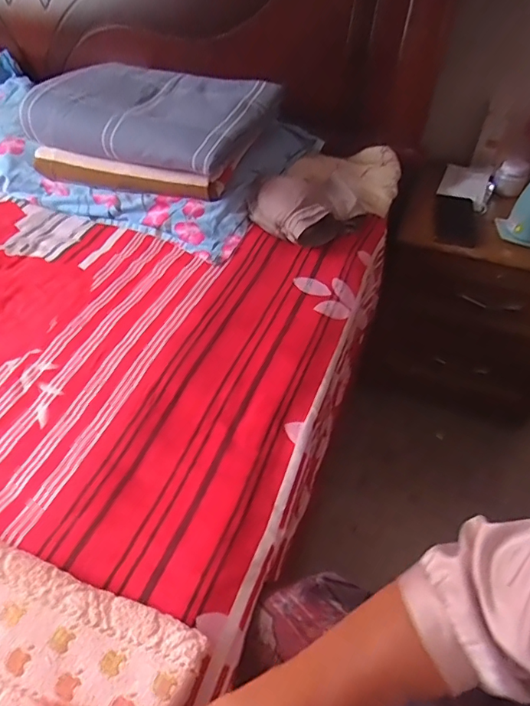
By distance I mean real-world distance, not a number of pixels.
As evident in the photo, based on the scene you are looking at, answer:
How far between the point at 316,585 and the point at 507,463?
975mm

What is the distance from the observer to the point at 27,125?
88.4 cm

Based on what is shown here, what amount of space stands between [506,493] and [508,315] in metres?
0.56

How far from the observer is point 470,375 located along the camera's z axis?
114.9 cm

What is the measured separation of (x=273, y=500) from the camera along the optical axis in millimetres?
540

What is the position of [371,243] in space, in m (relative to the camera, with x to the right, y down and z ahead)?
(0.187, -0.192, 0.882)

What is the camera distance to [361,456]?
107.1 cm

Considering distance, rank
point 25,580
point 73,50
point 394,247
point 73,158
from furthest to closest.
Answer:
1. point 73,50
2. point 394,247
3. point 73,158
4. point 25,580

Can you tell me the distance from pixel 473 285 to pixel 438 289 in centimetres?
6.7

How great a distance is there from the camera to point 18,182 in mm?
924

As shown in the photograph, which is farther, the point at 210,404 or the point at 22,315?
the point at 22,315

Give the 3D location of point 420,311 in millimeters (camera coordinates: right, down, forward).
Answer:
(335, -90, 1082)

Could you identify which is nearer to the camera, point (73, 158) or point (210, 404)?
point (210, 404)

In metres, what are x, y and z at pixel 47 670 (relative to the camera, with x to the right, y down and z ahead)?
(-0.166, 0.243, 0.386)

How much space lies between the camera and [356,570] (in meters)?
1.01

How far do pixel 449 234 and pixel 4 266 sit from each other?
78.8 centimetres

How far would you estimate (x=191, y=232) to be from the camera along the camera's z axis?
825 mm

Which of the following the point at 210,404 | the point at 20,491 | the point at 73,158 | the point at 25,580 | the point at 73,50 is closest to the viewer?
the point at 25,580

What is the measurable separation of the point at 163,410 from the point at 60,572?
0.670ft

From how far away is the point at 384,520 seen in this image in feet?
3.46

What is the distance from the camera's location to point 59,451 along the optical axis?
0.55 m

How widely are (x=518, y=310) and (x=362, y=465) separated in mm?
446

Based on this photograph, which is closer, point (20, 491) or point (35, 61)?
point (20, 491)
